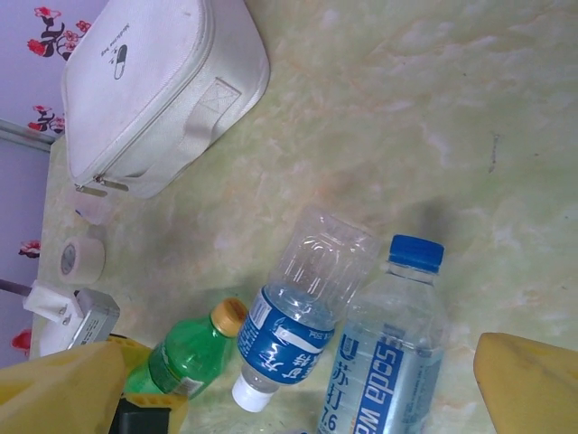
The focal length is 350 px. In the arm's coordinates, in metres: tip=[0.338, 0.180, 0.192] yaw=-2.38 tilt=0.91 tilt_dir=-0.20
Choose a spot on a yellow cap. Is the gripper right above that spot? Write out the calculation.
Yellow cap: pixel (229, 317)
Going straight down, the gripper lands at: (453, 328)
Offset right in the picture: about -0.164 m
Offset up in the picture: about 0.010 m
Picture right, in the arm's axes = (cos(yaw), sin(yaw)) = (cos(-2.38), sin(-2.38)) = (-0.724, -0.690)
Picture up, in the arm's axes = (-sin(yaw), cos(yaw)) = (0.690, -0.724)
Move = offset right * picture right + offset up * picture up = -0.164 * (-0.724, -0.690) + 0.010 * (0.690, -0.724) = (0.126, 0.106) m
Target = tip + move = (0.338, 0.180) + (0.126, 0.106) = (0.464, 0.286) m
Length of the move = sqrt(0.126^2 + 0.106^2) = 0.165 m
Lined up (within 0.02 m)? 0.165 >= 0.02, so no
